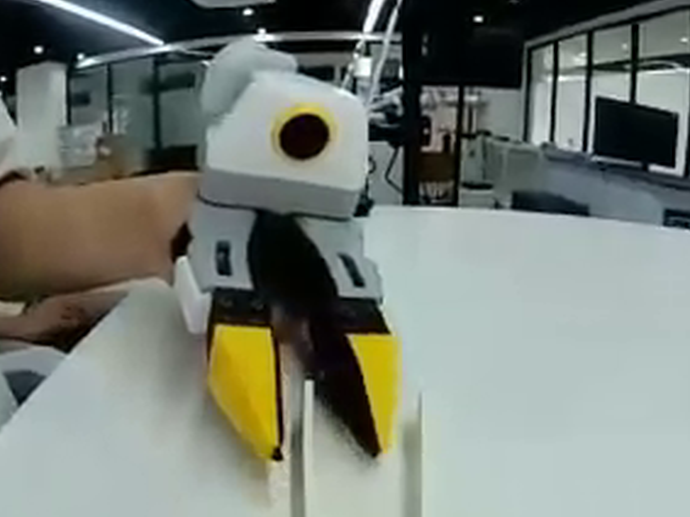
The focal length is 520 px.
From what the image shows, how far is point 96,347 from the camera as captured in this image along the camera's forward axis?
0.265 m

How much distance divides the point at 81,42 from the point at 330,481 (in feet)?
20.967

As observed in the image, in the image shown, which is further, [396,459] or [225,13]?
[225,13]

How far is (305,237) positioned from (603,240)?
0.477 meters

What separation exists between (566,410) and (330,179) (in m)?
0.149

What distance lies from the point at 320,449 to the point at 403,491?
0.037 meters

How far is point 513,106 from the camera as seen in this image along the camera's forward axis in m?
5.348

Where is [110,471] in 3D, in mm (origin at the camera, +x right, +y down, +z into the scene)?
(-86, 73, 160)

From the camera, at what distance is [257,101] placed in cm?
21.6

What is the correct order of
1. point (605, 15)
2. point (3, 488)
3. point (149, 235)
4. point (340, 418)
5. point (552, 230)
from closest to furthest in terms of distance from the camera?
point (3, 488), point (340, 418), point (149, 235), point (552, 230), point (605, 15)

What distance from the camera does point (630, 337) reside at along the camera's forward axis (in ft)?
0.935

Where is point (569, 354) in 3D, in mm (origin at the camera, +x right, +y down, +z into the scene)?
(123, 49, 259)

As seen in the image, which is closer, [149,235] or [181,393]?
[181,393]

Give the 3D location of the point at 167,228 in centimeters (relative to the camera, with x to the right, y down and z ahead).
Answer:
(-11.3, -2.2, 31.5)

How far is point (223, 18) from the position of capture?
511.5 cm

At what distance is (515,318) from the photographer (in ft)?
1.016

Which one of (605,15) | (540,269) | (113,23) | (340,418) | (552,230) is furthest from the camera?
(113,23)

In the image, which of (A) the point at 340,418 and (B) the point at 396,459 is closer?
(B) the point at 396,459

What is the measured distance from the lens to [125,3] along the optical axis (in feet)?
15.260

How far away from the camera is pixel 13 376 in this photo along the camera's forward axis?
1.313ft

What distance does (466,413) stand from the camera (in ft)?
0.661

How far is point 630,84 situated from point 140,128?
518.9 cm

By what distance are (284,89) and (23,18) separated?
19.369 feet
